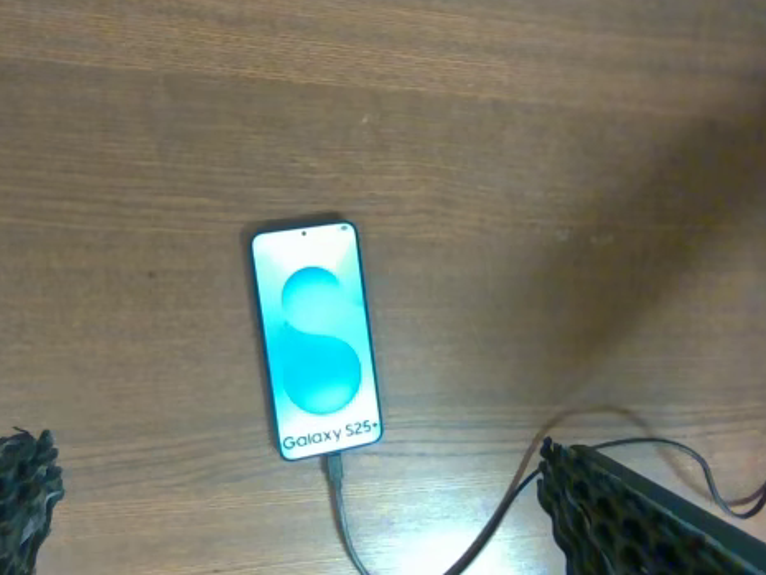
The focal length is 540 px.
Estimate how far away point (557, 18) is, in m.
0.417
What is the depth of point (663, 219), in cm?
44.4
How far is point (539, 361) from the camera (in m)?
0.419
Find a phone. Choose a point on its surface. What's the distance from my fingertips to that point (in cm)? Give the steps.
Where the fingertips would meet: at (305, 468), depth ≈ 9.5 cm
Phone: at (303, 256), depth ≈ 36.3 cm
Ahead = object depth - fingertip depth = 36.3 - 9.5 = 26.8 cm
Right of the fingertips ≈ -0.3 cm
Down from the fingertips ≈ -4.9 cm
Distance = √(ahead² + right² + down²) = √(26.8² + (-0.3)² + (-4.9)²) = 27.2 cm
